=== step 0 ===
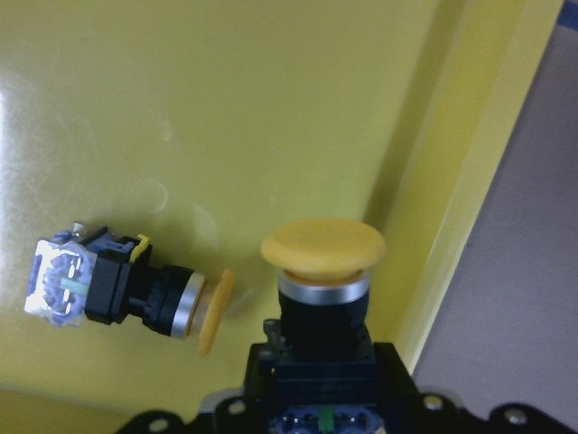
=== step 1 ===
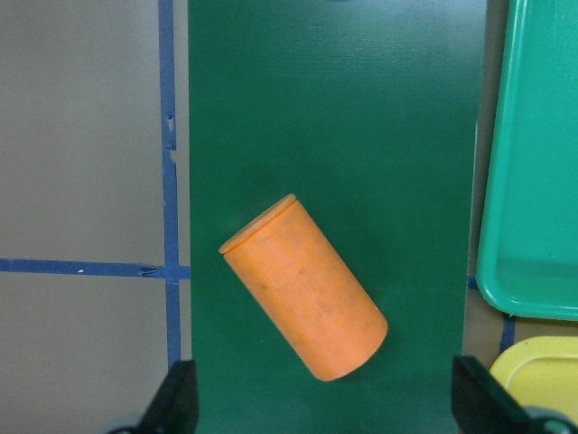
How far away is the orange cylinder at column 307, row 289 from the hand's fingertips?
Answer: 3.8 cm.
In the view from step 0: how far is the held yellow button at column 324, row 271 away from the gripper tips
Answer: 4.8 cm.
